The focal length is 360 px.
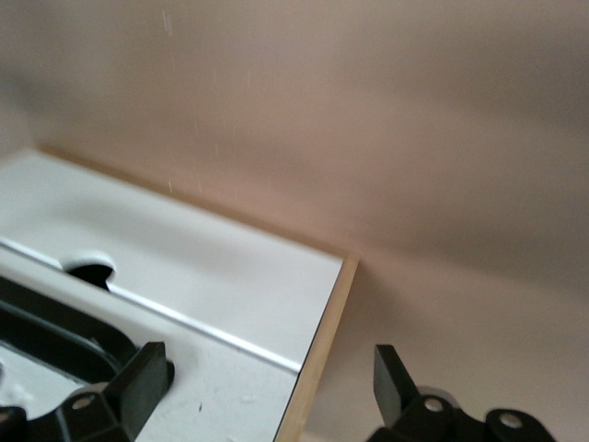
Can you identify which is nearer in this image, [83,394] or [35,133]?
[83,394]

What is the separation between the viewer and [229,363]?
209 mm

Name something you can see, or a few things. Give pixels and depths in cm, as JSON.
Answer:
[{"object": "handle", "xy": [46, 322], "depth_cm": 19.6}]

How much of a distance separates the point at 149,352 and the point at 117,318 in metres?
0.101

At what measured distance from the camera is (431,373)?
34.0cm

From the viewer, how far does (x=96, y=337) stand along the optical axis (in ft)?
0.634

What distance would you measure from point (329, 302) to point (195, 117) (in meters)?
0.169

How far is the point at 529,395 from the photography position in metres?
0.315

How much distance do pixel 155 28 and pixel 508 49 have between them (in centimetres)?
21.5

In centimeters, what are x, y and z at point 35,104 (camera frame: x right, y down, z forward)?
(-23.6, -10.7, 31.9)

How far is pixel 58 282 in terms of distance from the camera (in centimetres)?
23.5

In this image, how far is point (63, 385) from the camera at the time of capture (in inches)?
8.32

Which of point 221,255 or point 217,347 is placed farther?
point 221,255

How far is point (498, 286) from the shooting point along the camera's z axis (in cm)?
26.3

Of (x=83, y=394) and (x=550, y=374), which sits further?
(x=550, y=374)

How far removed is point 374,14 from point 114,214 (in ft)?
0.792

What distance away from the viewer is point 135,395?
0.399 ft

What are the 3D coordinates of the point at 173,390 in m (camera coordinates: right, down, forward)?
(-0.068, 0.093, 0.195)
